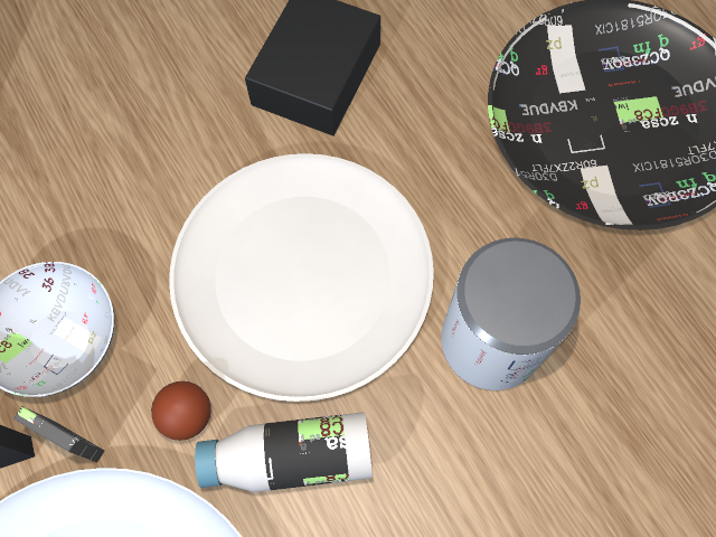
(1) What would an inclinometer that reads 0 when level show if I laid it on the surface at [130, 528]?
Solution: 0 deg
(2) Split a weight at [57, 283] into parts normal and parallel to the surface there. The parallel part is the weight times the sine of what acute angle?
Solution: 47 deg
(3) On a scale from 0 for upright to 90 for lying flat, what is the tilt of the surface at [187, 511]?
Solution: 63 deg
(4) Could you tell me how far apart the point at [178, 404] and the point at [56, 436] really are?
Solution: 7.7 centimetres
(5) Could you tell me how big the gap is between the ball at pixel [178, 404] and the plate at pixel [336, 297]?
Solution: 1.4 centimetres
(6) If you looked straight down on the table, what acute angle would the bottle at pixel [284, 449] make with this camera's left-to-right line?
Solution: 7 deg
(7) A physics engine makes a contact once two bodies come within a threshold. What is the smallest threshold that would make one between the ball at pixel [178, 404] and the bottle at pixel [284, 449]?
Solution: 0.6 centimetres
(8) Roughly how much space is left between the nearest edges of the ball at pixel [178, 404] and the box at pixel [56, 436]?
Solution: 4.0 centimetres
